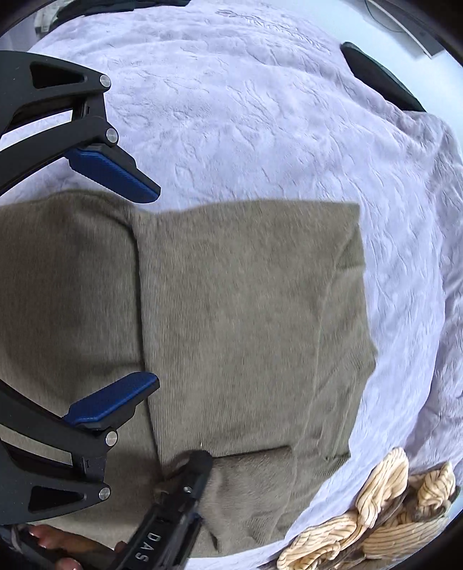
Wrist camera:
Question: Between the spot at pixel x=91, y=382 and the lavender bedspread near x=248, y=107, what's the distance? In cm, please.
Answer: 23.7 centimeters

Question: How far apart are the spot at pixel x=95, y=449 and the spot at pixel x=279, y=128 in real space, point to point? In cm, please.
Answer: 23.5 centimeters

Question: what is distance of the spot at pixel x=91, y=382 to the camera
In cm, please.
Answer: 11.0 centimeters

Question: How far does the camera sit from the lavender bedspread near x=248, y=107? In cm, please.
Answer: 14.0 centimeters

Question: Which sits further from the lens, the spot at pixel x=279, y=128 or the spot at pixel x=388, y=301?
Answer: The spot at pixel x=388, y=301

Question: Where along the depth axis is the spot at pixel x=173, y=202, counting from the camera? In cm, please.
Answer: 12.7 centimeters

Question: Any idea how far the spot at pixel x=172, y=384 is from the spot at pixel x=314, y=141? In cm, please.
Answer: 22.5 centimeters

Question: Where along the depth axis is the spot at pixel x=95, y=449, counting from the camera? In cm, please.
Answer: 5.3 centimeters

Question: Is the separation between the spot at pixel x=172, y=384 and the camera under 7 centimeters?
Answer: Nope

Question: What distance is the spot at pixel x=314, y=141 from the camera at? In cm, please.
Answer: 15.4 centimeters

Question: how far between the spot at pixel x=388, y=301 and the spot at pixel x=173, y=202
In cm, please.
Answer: 21.3 centimeters

